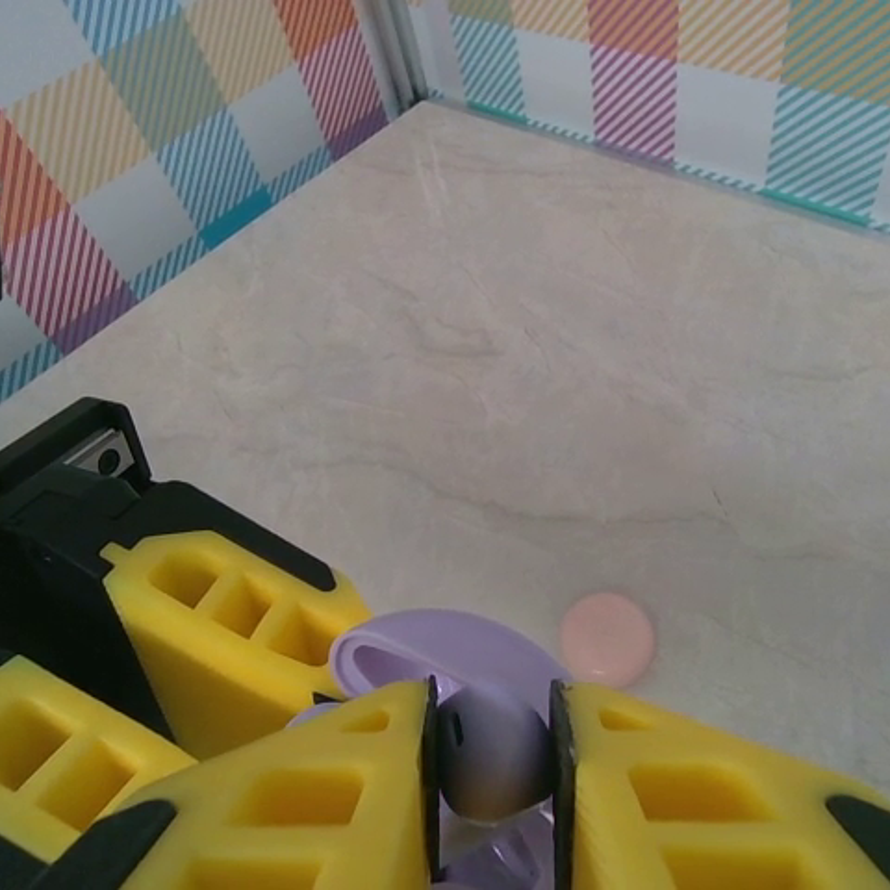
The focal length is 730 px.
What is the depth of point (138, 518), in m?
0.130
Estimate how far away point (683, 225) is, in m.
0.579
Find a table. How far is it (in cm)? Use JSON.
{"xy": [735, 369], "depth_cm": 48.1}
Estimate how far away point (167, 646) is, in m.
0.119
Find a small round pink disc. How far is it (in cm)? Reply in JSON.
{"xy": [609, 638], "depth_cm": 36.9}
